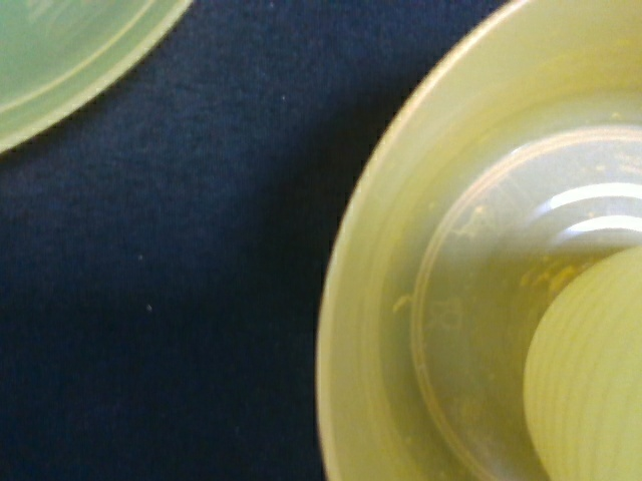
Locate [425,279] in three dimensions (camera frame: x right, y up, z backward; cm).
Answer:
(2.2, -0.8, -12.7)

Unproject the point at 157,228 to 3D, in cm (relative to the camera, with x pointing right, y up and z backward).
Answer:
(-3.5, 0.3, -12.9)

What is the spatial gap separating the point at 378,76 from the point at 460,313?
0.172ft

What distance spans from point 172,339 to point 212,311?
0.40 inches

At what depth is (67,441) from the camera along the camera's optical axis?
12.9 cm

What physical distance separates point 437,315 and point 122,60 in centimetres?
7.8

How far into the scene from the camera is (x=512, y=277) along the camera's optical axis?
127 mm

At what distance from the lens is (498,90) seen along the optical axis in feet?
0.347

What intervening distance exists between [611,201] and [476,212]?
0.091ft

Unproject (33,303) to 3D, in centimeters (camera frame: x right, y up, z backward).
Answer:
(-6.0, -1.3, -12.9)

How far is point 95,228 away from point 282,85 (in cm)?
4.9

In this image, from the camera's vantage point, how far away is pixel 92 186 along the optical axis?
0.422 ft

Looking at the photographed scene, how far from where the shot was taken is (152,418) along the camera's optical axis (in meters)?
0.129

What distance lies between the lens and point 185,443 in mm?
129

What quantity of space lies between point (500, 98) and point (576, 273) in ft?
0.138

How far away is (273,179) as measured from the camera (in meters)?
0.129

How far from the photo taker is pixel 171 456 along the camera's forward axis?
12.9cm

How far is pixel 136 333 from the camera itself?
0.129 metres
